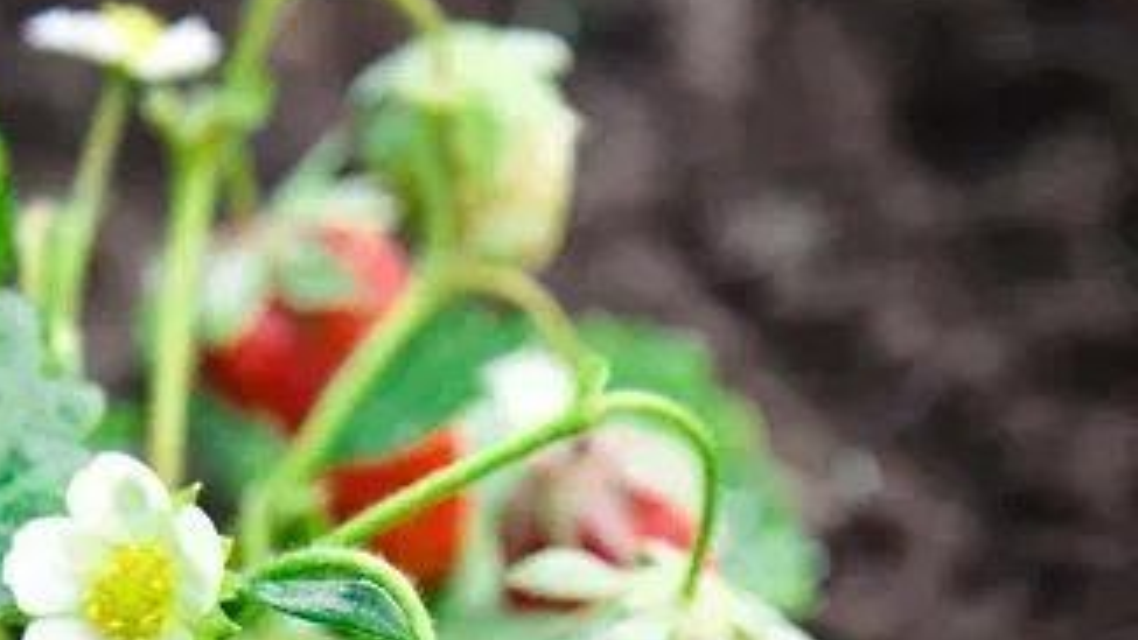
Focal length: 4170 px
sensor-to-green stem seen at x=533, y=445 distance ... 333 millimetres
